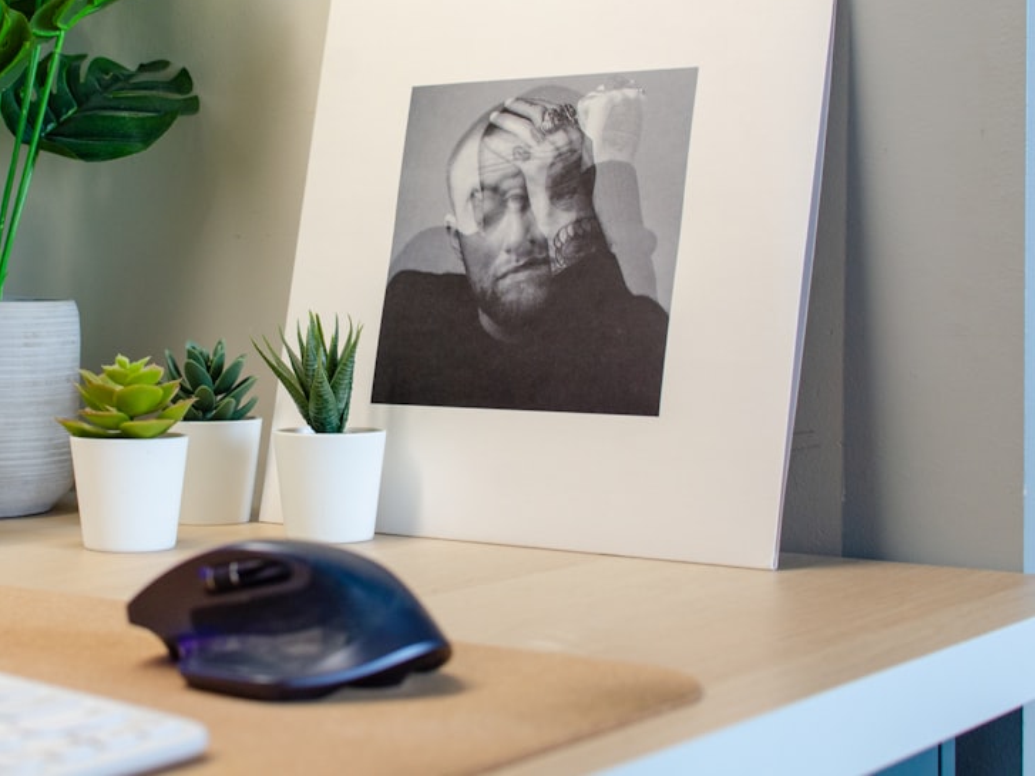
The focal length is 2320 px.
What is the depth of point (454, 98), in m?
1.257
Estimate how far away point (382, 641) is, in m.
0.852
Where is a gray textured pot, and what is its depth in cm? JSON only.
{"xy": [4, 412], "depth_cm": 130.6}
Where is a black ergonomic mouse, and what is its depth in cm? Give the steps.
Position in the image: (286, 620)
Endpoints: (127, 608), (446, 640)
Size in pixels = √((446 - 127)² + (640 - 608)²) = 321 px
True size ≈ 11.9 cm
Distance = focal length · true size / size in pixels = 2320 · 11.9 / 321 = 86.0 cm
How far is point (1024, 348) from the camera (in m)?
1.106
